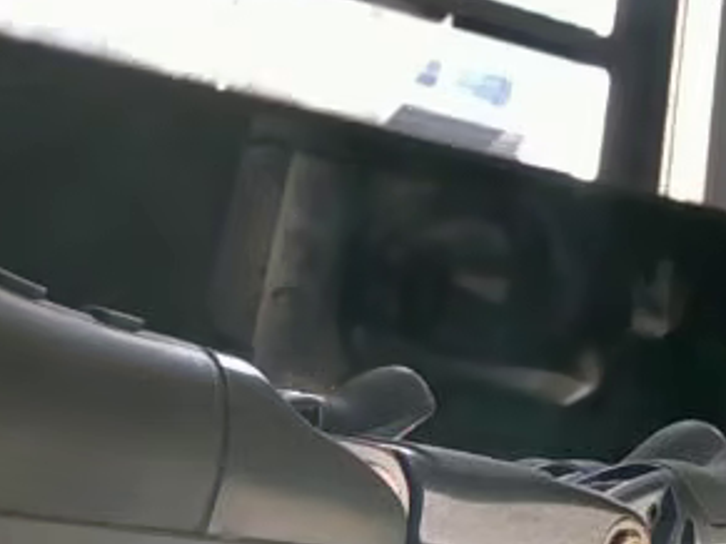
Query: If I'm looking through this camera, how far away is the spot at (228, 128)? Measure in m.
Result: Approximately 0.44 m.
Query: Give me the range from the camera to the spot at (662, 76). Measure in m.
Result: Approximately 3.19 m.
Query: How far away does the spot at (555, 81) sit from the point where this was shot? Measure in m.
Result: Approximately 3.12 m.
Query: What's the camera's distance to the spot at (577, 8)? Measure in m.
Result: Approximately 3.17 m.
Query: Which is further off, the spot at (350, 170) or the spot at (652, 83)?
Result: The spot at (652, 83).
